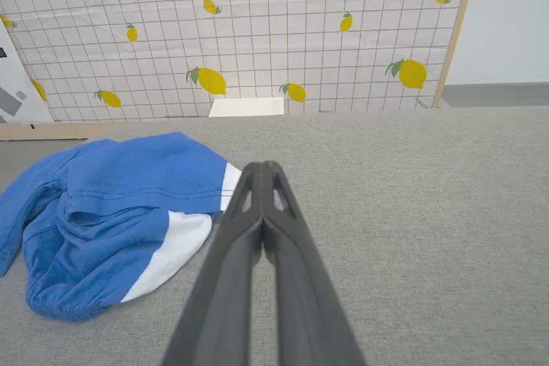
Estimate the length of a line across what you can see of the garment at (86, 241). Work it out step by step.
Real span ≈ 17.4 cm
Edges: (41, 315), (153, 136)
Apparent span = √((153 - 41)² + (315 - 136)²) = 211 px
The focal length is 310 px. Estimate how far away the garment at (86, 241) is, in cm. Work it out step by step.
Depth = focal length · real span / apparent span = 310 · 17.4 / 211 = 25.6 cm
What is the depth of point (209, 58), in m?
0.918
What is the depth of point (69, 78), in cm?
98.4
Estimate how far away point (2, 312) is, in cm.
24.9
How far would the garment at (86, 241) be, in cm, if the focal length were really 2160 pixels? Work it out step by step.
Depth = focal length · real span / apparent span = 2160 · 17.4 / 211 = 178.1 cm
